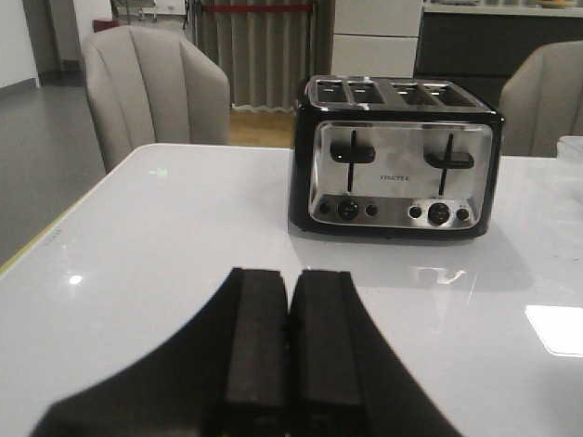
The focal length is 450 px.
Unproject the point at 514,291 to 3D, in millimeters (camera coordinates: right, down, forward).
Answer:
(251, 82, 519)

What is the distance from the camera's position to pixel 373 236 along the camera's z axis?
0.607 m

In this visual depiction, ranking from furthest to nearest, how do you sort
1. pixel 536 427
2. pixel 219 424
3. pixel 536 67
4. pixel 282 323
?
1. pixel 536 67
2. pixel 536 427
3. pixel 282 323
4. pixel 219 424

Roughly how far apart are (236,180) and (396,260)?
33.6 centimetres

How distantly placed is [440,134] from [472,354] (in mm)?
251

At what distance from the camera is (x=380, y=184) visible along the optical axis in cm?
57.6

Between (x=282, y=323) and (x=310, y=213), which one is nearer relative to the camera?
(x=282, y=323)

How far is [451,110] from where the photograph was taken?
0.541 m

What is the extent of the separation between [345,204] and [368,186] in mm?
36

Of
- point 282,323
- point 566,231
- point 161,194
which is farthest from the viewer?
point 161,194

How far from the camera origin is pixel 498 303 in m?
0.499

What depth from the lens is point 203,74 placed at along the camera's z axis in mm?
1540

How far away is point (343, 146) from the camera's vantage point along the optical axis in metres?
0.553

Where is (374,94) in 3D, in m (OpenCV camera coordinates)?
(0.119, -0.178, 0.646)

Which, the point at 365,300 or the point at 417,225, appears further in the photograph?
the point at 417,225

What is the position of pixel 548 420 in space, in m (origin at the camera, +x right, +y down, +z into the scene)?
(0.201, 0.158, 0.366)

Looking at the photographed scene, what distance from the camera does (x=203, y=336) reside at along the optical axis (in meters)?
0.087

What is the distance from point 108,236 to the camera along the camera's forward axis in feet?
2.000

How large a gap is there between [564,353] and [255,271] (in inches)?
16.88

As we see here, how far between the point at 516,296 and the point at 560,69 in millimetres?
1399

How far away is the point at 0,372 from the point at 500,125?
571 millimetres

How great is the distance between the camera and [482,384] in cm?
39.8

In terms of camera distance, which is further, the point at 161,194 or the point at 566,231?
the point at 161,194
